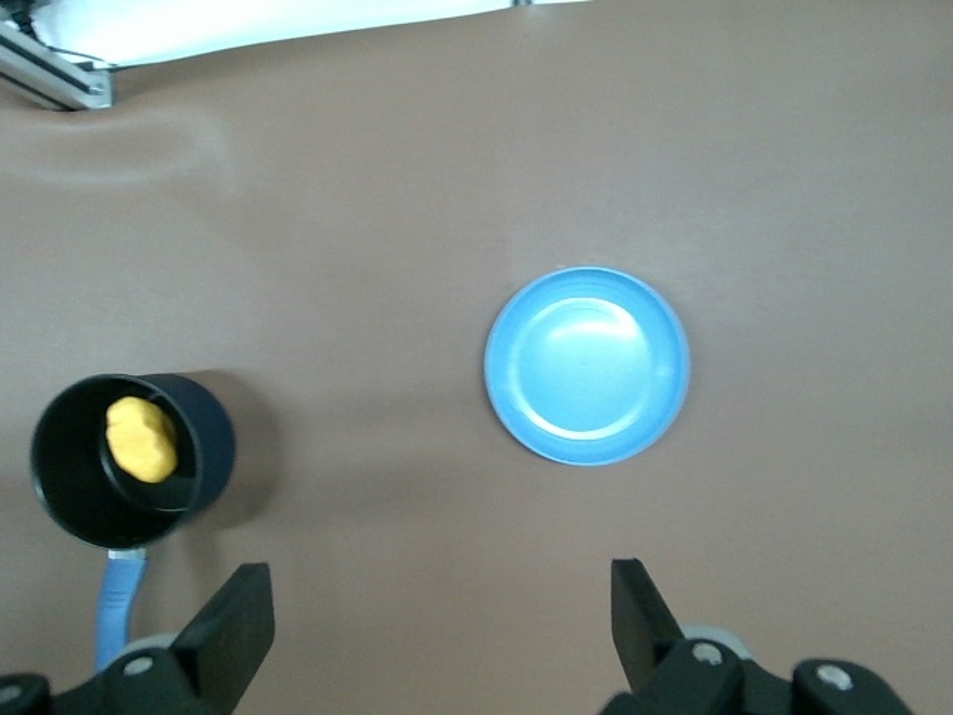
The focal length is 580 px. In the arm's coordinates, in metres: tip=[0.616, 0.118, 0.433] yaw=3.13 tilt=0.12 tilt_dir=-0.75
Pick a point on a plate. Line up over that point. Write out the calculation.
Plate: at (587, 368)
Going straight down, the gripper lands at: (503, 405)
Offset right in the image ≈ 0.085 m
Offset up in the image ≈ 0.036 m
Image right, in the arm's axes = (cos(yaw), sin(yaw)) = (cos(3.13), sin(3.13)) = (-1.000, 0.012)
Image up, in the arm's axes = (-sin(yaw), cos(yaw)) = (-0.012, -1.000)
Move = offset right × image right + offset up × image up = 0.085 × (-1.000, 0.012) + 0.036 × (-0.012, -1.000) = (-0.085, -0.035) m
Goal = tip + move = (0.616, 0.118) + (-0.085, -0.035) = (0.531, 0.083) m
Distance to move = √((-0.085)² + (-0.035)²) = 0.092 m
Lined up already (within 0.02 m)? 0.092 ≥ 0.02, so no
